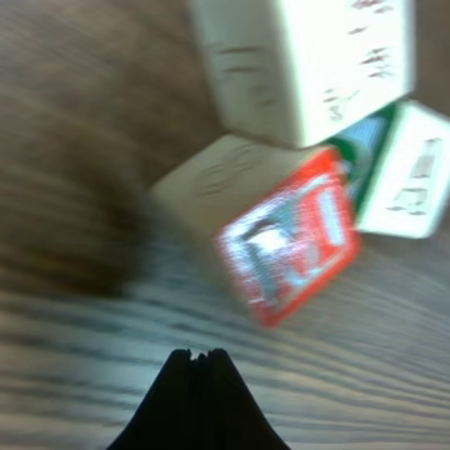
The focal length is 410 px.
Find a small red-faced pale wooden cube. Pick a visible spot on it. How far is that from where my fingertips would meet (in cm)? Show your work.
Where the fingertips would meet: pixel (198, 369), depth ≈ 9.5 cm
Small red-faced pale wooden cube: pixel (256, 206), depth ≈ 7.4 cm
Forward = object depth − fingertip depth = 7.4 − 9.5 = -2.1 cm
Right of the fingertips ≈ 1.1 cm
Down from the fingertips ≈ -3.7 cm
Straight-line distance = √(forward² + right² + down²) = √((-2.1)² + 1.1² + (-3.7)²) = 4.4 cm
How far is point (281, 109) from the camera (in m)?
0.075
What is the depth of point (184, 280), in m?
0.110
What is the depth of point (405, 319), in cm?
17.6
